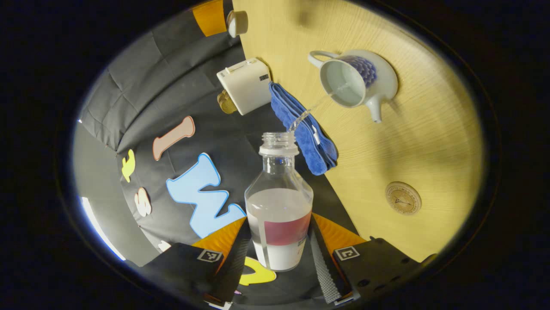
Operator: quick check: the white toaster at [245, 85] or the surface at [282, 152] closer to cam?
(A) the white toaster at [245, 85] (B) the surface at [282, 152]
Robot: B
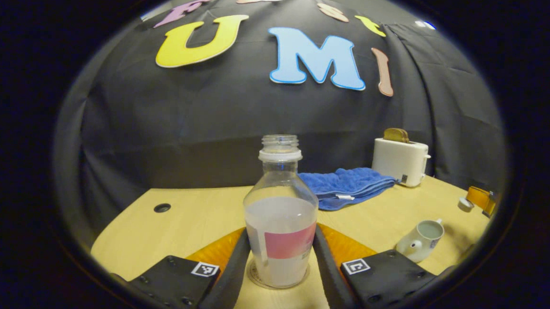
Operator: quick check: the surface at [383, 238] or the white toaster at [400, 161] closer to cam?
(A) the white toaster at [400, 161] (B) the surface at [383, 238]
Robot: B
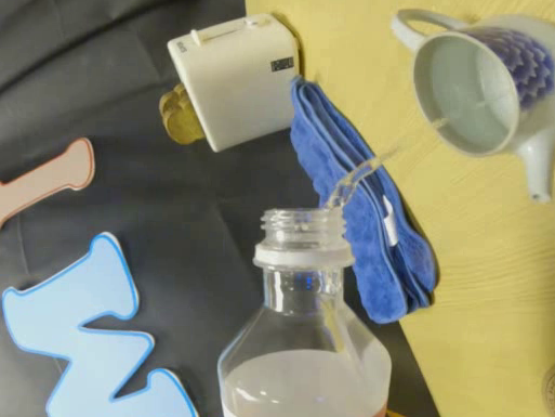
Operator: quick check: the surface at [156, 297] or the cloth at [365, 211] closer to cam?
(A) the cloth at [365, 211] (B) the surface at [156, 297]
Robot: A
